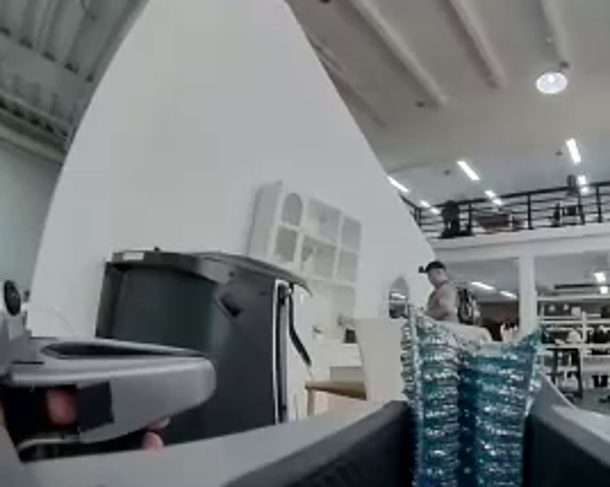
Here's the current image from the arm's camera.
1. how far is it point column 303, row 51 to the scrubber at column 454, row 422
roughly 147.7 inches
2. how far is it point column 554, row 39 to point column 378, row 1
roughly 96.5 inches
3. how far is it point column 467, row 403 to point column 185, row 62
roughly 110.2 inches
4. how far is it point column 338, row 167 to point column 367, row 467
roughly 137.7 inches
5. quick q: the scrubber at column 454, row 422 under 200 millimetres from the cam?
Yes.
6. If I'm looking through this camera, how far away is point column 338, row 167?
Close to 136.6 inches.
